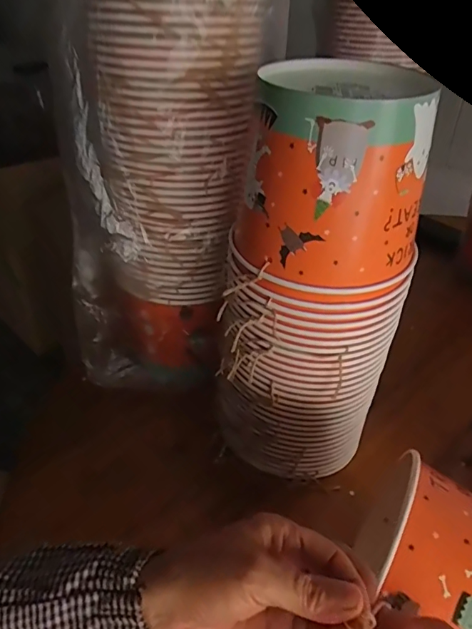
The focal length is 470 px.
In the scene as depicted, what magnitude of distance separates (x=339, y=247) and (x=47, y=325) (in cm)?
154.6

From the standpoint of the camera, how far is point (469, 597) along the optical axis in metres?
0.278

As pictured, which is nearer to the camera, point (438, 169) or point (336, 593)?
point (336, 593)

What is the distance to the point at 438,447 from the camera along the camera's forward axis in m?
0.543

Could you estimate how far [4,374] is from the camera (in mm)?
1655

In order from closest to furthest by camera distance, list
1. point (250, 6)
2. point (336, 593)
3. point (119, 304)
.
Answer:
point (336, 593)
point (250, 6)
point (119, 304)

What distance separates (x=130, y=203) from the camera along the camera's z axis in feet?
1.477

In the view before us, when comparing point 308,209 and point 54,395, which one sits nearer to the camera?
point 308,209

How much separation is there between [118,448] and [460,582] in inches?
13.28

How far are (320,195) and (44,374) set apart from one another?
5.300ft

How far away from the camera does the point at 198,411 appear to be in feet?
1.777

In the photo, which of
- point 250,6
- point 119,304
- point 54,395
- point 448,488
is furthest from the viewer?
point 54,395

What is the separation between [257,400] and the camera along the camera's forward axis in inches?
17.80

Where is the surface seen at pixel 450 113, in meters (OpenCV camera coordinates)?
(0.580, -0.543, 1.286)

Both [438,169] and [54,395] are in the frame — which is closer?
[438,169]

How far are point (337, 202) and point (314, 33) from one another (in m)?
0.530

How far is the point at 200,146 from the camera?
426mm

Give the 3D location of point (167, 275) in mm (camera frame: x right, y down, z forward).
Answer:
(-72, -41, 500)

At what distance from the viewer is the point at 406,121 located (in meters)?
0.321

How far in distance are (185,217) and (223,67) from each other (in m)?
0.136

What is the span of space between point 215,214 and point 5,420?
152.4 cm

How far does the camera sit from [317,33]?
71.7 cm

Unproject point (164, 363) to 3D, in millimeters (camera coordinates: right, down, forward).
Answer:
(-89, 61, 590)
